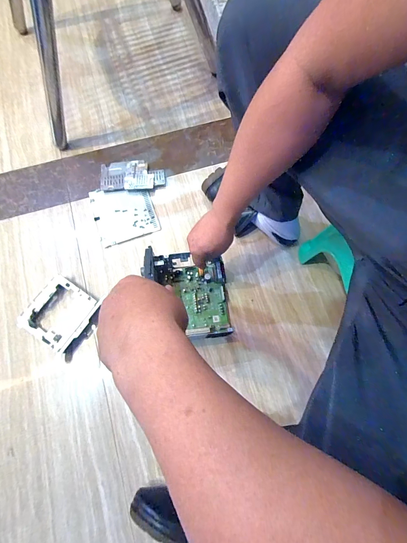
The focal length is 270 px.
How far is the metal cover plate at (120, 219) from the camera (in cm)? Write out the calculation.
Endpoints: (95, 222), (152, 203)
True size ≈ 16.7 cm
Size in the image = sqrt((152 - 95)^2 + (222 - 203)^2) = 60 px
Depth = focal length * true size / size in the image = 270 * 16.7 / 60 = 75.2 cm
